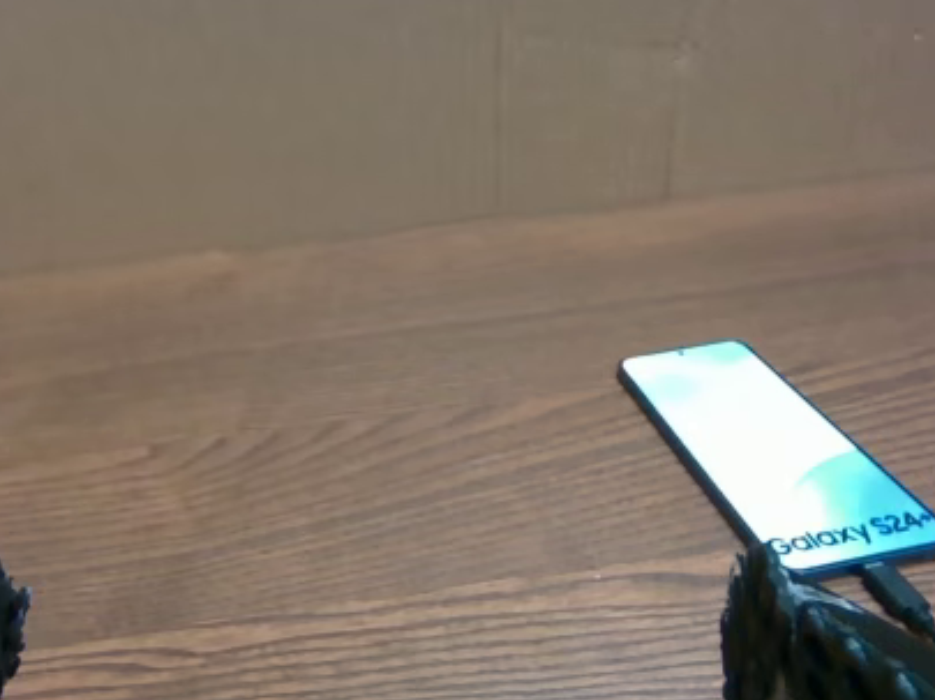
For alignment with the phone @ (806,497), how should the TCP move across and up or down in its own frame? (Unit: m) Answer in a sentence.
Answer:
Aligning the claw with the phone @ (806,497) in the gripper frame takes 0.182 metres to the right and 0.133 metres down.
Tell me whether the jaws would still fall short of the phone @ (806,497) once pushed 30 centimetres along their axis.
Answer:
No
